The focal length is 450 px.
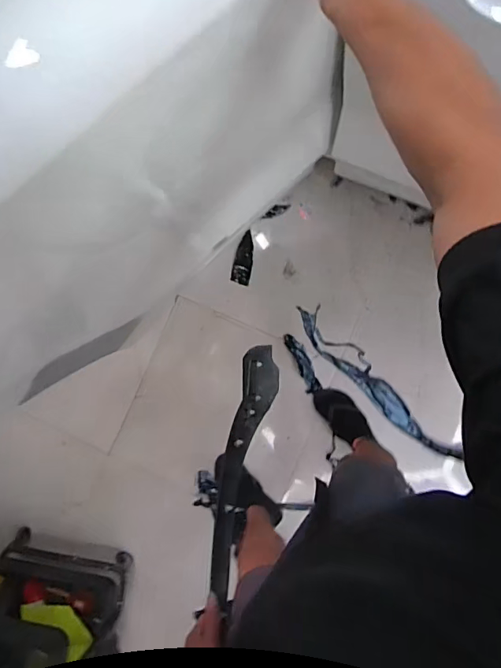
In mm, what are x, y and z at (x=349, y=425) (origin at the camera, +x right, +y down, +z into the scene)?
(312, 290, 1436)

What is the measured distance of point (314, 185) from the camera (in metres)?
1.55

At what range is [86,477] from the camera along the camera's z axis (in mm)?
1663

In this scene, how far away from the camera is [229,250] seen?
1.55 m

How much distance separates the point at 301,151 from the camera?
908 mm

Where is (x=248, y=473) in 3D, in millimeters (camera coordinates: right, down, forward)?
(-6, 457, 1493)

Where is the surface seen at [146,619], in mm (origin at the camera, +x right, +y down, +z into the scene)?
(-359, 990, 1575)

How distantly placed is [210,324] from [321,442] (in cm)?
54.9

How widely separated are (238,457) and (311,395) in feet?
2.19

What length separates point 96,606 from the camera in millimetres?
1408

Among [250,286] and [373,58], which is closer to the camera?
[373,58]

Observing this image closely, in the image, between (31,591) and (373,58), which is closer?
(373,58)

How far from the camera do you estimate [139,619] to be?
1584 millimetres

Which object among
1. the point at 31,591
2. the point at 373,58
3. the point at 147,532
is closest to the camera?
the point at 373,58

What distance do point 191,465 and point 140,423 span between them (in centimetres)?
24.0

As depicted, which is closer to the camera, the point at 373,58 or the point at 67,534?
the point at 373,58

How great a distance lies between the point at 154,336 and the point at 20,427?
0.58 meters

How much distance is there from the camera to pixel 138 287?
0.90 metres

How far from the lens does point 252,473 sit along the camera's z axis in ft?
5.08

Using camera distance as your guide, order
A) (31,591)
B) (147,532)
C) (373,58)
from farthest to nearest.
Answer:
1. (147,532)
2. (31,591)
3. (373,58)

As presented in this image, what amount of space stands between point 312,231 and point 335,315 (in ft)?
0.99

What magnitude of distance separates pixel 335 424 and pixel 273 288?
49.9cm

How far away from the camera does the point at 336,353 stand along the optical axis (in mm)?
1518
